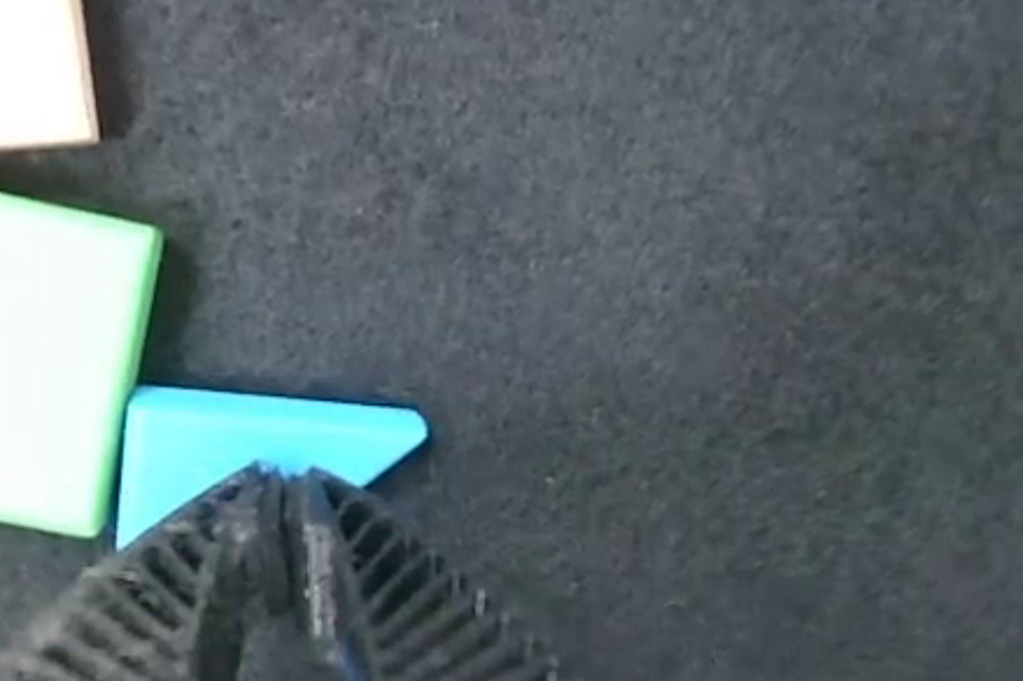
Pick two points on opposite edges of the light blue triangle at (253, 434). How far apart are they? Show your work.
Physical span ≈ 3.2 cm
Opposite edges: (118, 469), (380, 403)
Apparent span = √((380 − 118)² + (469 − 403)²) = 270 px
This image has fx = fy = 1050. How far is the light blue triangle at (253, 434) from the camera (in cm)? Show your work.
Distance from the camera = focal length × physical span ÷ apparent span = 1050 × 3.2 ÷ 270 = 12.4 cm
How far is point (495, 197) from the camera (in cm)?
13.0
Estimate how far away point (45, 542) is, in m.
0.131
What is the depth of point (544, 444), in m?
0.134
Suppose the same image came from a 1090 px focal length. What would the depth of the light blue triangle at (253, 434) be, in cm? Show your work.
Distance from the camera = focal length × physical span ÷ apparent span = 1090 × 3.2 ÷ 270 = 12.9 cm
